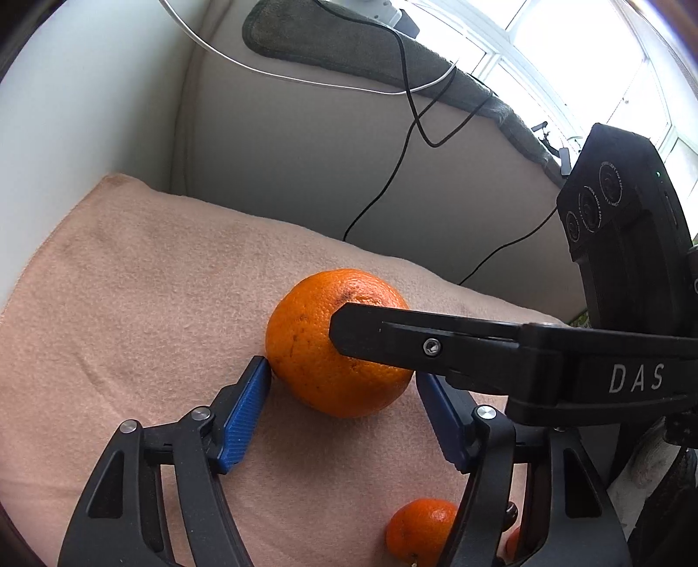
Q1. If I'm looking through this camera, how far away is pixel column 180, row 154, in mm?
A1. Approximately 263 mm.

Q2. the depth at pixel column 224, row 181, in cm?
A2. Roughly 29.9 cm.

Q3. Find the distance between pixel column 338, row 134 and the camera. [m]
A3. Close to 0.265 m.

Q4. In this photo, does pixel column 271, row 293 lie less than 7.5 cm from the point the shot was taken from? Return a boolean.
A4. False

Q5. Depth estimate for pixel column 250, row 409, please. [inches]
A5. It's 3.5 in away.

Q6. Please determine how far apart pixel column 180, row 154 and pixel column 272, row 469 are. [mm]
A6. Looks like 349 mm.

